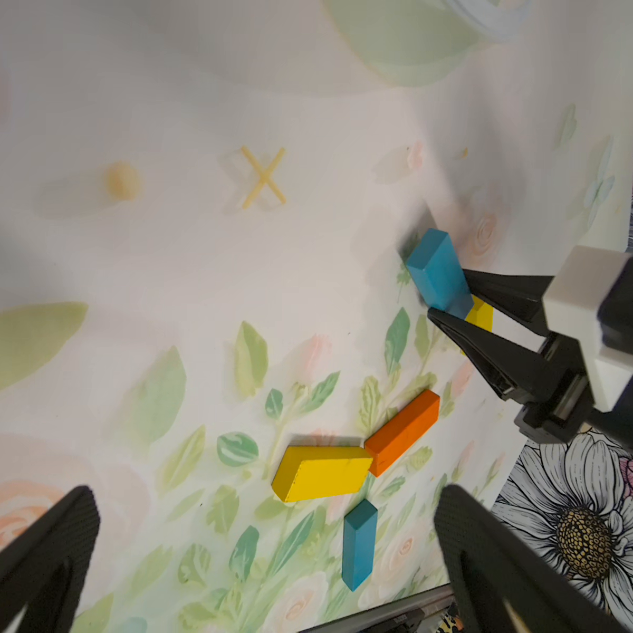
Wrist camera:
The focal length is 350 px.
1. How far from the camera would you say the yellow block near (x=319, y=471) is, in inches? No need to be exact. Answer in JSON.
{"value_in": 9}
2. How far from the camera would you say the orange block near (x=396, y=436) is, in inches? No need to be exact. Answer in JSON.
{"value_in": 11}
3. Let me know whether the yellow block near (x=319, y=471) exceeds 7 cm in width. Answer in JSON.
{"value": false}
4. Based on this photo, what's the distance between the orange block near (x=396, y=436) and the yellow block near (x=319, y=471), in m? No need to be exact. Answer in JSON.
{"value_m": 0.09}
